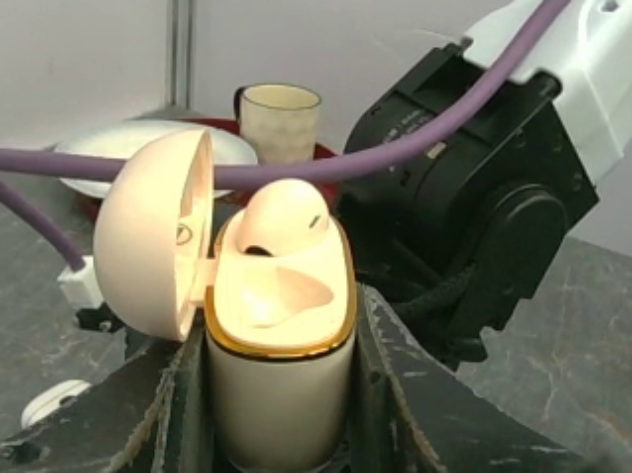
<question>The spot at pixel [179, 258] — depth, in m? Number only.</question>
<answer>0.113</answer>
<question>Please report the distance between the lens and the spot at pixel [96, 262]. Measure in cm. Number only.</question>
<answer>10.8</answer>
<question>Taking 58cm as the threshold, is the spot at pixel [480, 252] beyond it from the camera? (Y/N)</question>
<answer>N.</answer>
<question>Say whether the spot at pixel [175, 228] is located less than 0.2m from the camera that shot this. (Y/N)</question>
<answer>Y.</answer>
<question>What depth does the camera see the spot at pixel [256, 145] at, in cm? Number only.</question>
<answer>85.0</answer>
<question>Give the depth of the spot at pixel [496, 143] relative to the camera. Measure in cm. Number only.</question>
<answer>25.3</answer>
